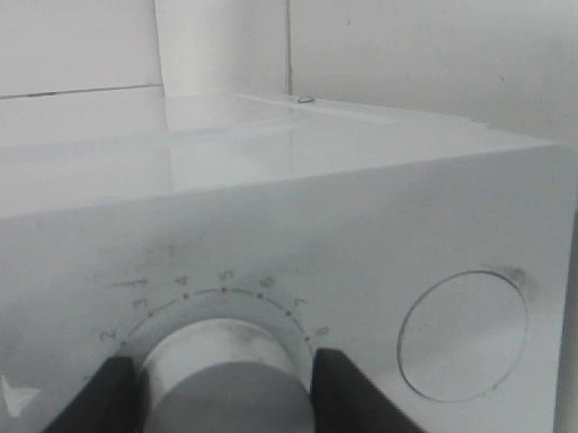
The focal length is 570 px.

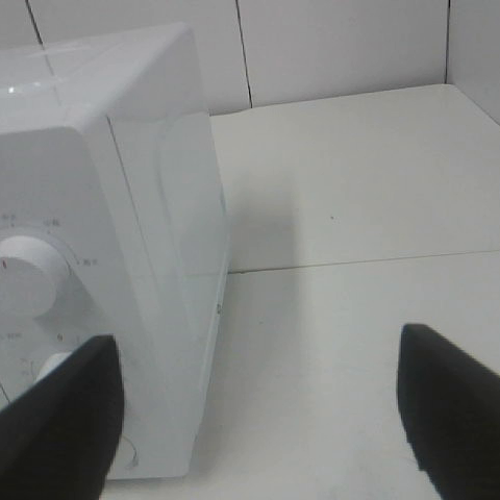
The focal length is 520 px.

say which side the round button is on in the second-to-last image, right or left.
right

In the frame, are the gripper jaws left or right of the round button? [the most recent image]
right

